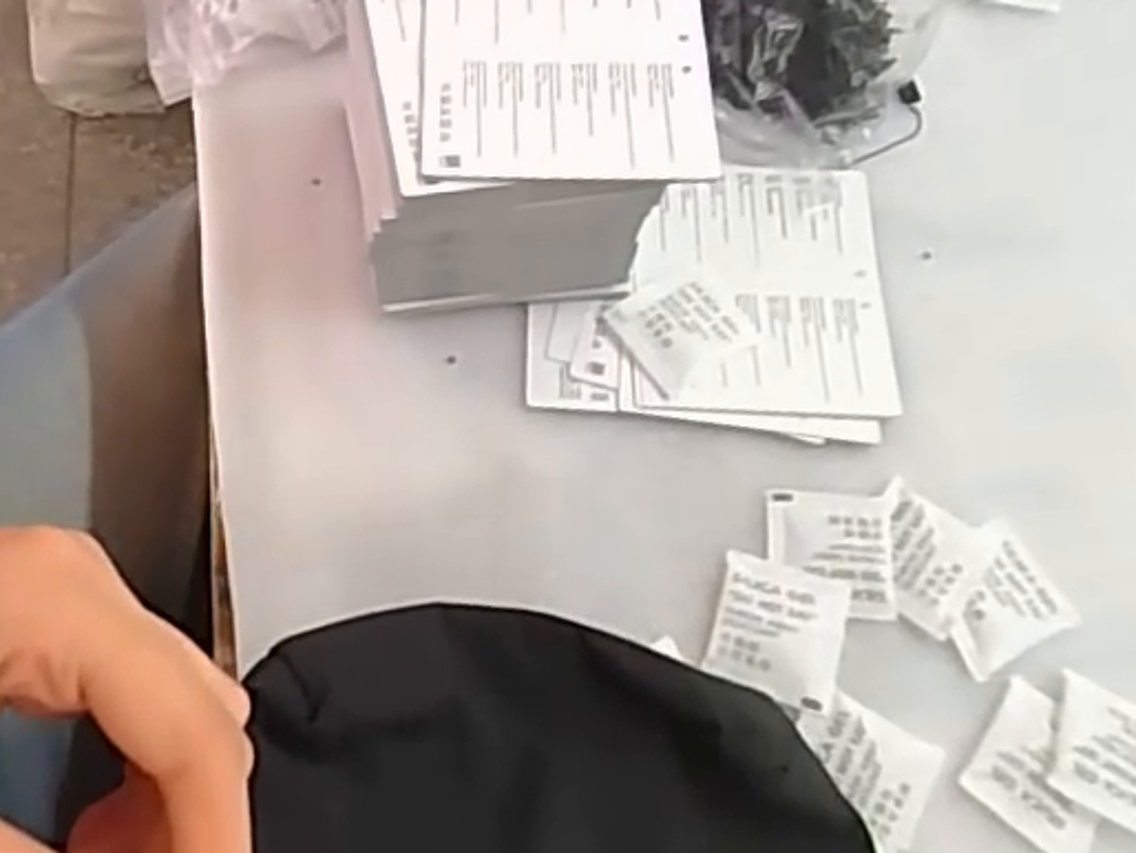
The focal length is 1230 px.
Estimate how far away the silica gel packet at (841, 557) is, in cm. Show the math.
Endpoints: (767, 557), (892, 557)
Physical span ≈ 4.1 cm
Apparent span = 892 − 767 = 125 px
Depth = focal length × physical span ÷ apparent span = 1230 × 4.1 ÷ 125 = 40.3 cm
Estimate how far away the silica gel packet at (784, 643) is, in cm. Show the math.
Endpoints: (820, 577), (789, 713)
Physical span ≈ 4.4 cm
Apparent span = √((820 − 789)² + (713 − 577)²) = 139 px
Depth = focal length × physical span ÷ apparent span = 1230 × 4.4 ÷ 139 = 38.9 cm
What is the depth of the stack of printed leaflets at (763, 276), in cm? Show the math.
Endpoints: (526, 320), (888, 320)
Physical span ≈ 13.1 cm
Apparent span = 888 − 526 = 362 px
Depth = focal length × physical span ÷ apparent span = 1230 × 13.1 ÷ 362 = 44.5 cm
